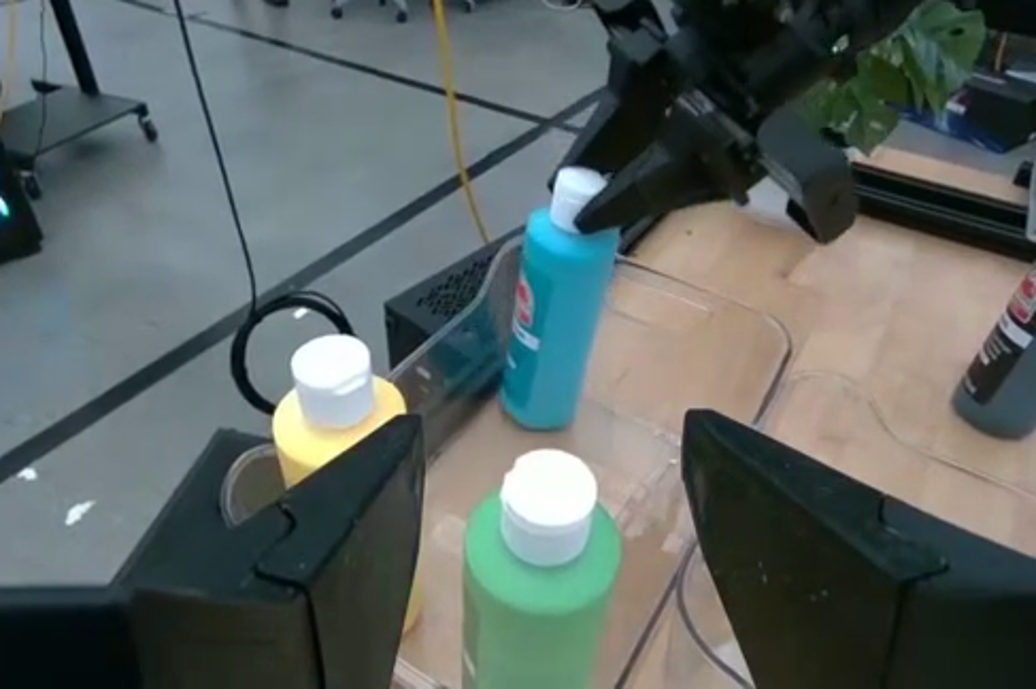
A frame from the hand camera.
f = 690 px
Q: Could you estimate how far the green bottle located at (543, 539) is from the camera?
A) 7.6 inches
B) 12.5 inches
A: A
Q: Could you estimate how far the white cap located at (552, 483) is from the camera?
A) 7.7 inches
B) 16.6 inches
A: A
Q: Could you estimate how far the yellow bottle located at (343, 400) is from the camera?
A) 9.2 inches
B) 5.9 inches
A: A
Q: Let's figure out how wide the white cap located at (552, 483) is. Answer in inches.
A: 1.0 inches
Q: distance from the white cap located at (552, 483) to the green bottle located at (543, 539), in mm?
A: 15 millimetres
